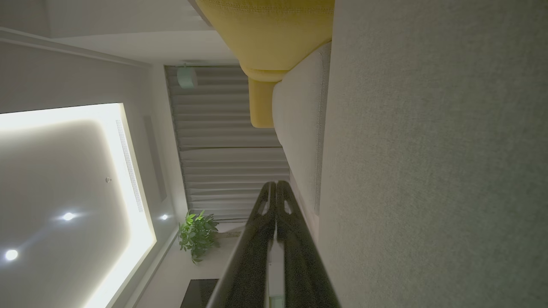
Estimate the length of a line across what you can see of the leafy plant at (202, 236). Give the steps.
Actual size ~ 60.4 cm
Endpoints: (179, 238), (216, 236)
Size in the image = sqrt((216 - 179)**2 + (238 - 236)**2) = 37 px
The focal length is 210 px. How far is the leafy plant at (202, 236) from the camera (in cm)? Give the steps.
Depth = focal length * actual size / size in the image = 210 * 60.4 / 37 = 342.8 cm
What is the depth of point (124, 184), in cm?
288.7
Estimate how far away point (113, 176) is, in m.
2.696
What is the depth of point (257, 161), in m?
4.041
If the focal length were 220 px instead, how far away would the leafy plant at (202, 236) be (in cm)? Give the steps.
Depth = focal length * actual size / size in the image = 220 * 60.4 / 37 = 359.1 cm
